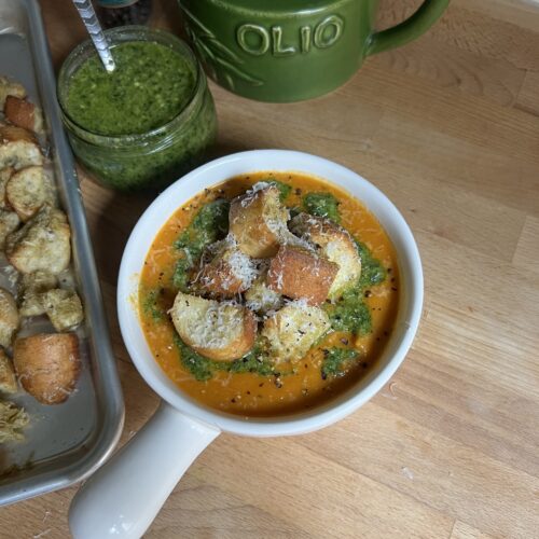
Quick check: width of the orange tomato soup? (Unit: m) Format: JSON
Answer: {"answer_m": 0.114}
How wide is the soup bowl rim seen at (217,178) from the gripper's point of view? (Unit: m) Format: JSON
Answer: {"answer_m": 0.137}
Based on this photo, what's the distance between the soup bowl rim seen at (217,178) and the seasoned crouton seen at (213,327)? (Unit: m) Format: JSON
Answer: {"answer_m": 0.085}
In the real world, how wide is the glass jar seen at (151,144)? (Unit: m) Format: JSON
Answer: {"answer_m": 0.081}
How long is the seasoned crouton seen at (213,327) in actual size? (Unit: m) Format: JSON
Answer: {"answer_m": 0.039}
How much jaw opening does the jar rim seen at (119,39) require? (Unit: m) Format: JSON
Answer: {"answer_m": 0.075}
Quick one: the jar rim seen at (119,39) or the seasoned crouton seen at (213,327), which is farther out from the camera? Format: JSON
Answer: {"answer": "jar rim"}
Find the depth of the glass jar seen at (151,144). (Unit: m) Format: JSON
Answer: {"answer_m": 0.479}
